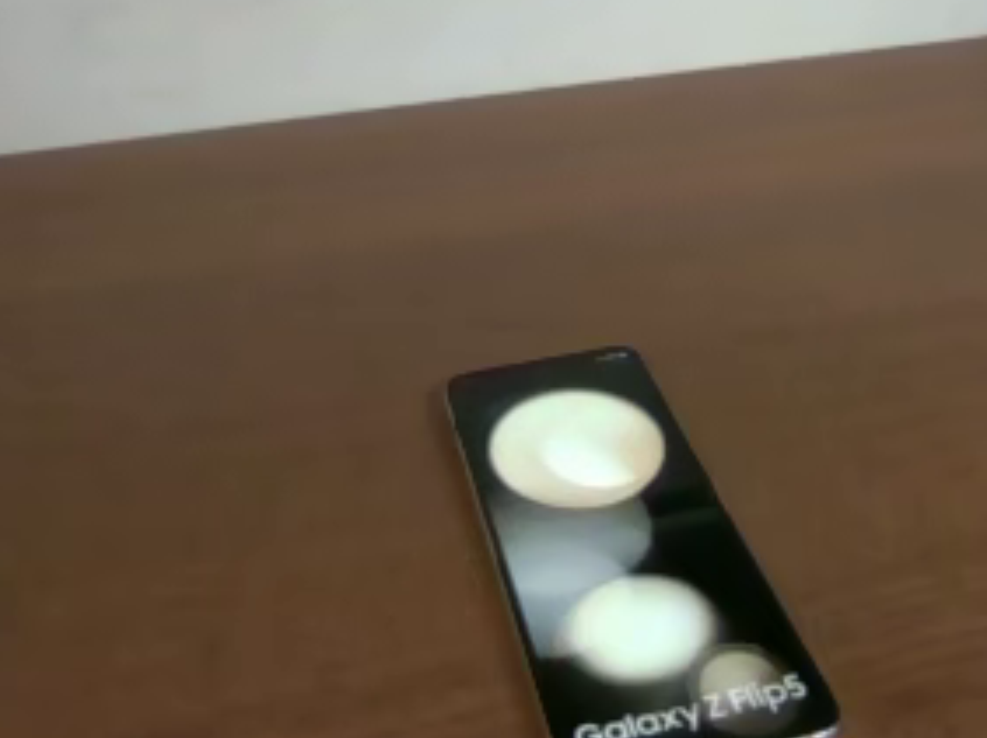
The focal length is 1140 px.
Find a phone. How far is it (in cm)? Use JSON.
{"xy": [680, 680], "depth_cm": 28.8}
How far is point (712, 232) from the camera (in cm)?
49.7
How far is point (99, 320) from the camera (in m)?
0.457
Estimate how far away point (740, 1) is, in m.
0.640
